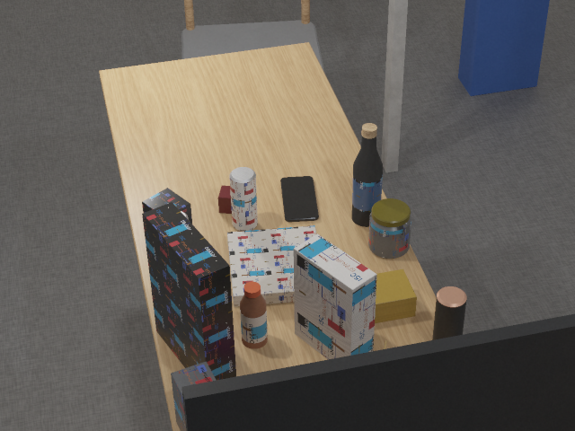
- Less than 180 cm from the camera: is that where the surface at (236, 179) is?
- no
- What's the distance to the box at pixel (333, 300) from the camera position?
- 195 cm
- Give the depth of the bottle at pixel (253, 317) relative to the camera.
- 203 cm
- Work out how far the can at pixel (449, 312) is from the bottle at pixel (253, 317).
- 35 cm
- The can at pixel (449, 312) closer than 100 cm to the lens?
- no
- What distance is the surface at (0, 288) from the camera at?
- 342 cm
- Which of these two is further from the camera: the surface at (255, 232), the surface at (141, 332)?
- the surface at (141, 332)
